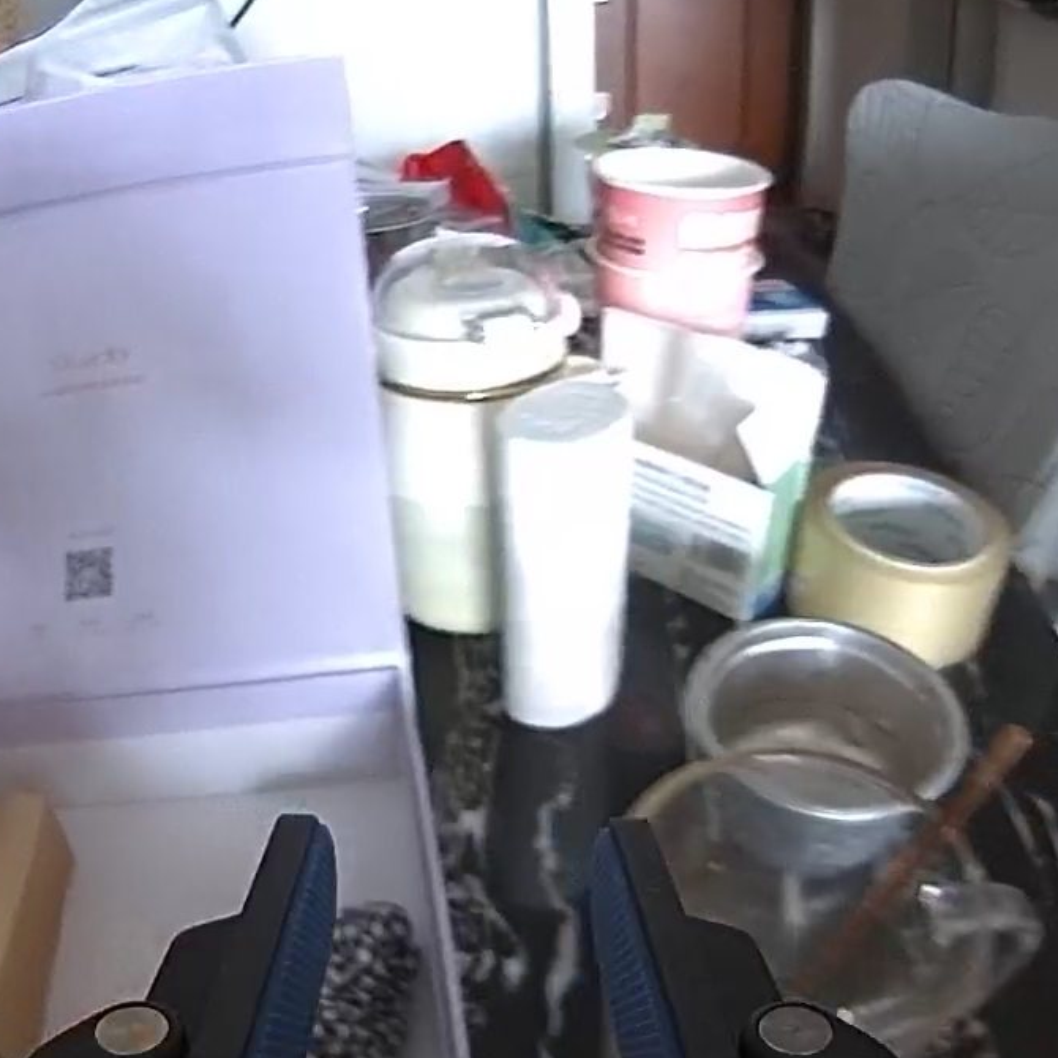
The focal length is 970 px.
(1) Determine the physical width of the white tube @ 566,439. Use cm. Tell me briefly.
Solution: Close to 4.6cm.
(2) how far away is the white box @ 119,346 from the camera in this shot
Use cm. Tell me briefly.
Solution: 36.1cm from the camera.
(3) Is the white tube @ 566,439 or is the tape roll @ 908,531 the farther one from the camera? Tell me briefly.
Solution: Probably the tape roll.
